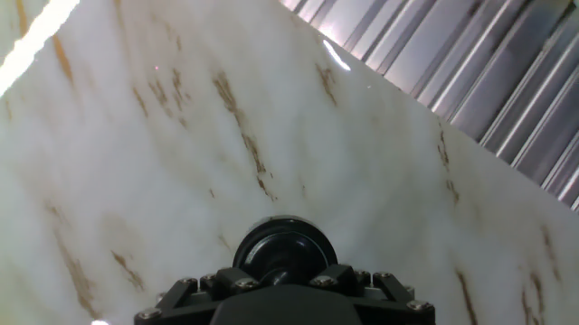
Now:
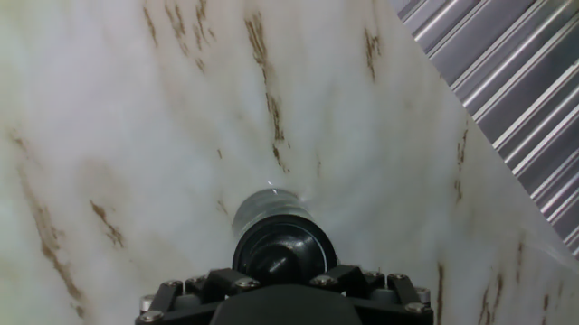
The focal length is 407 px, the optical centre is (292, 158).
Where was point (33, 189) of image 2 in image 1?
[67, 247]
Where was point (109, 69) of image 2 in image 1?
[113, 140]
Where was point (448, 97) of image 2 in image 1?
[412, 105]
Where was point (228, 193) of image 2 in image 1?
[226, 228]
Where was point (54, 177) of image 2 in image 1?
[82, 235]
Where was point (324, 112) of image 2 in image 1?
[297, 141]
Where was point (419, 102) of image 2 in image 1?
[385, 115]
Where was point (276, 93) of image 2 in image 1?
[250, 133]
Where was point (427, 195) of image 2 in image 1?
[421, 201]
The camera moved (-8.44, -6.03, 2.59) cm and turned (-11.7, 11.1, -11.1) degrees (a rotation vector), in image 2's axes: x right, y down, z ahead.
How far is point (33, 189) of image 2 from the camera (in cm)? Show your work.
Same point in image 1: (67, 247)
Lens distortion: small
Without the rotation = (67, 247) rotated by (11.7, -11.1, 11.1) degrees = (-52, 111)
Shift in x = -52 - 33 = -85 px
Pixels from centre = -52 - 292 = -344 px
Depth = (focal length * move right - pixels from centre * move ahead) / shift = (407 * (-8.44) - (-344) * 2.59) / (-85) = (-3435.08 - (-890.96)) / (-85) = -2544.12 / (-85) = 29.9 cm
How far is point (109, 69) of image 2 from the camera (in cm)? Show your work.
Same point in image 1: (113, 140)
Lens distortion: small
Without the rotation = (113, 140) rotated by (11.7, -11.1, 11.1) degrees = (16, -1)
Shift in x = 16 - 109 = -93 px
Pixels from centre = 16 - 292 = -276 px
Depth = (focal length * move right - pixels from centre * move ahead) / shift = (407 * (-8.44) - (-276) * 2.59) / (-93) = (-3435.08 - (-714.84)) / (-93) = -2720.24 / (-93) = 29.2 cm
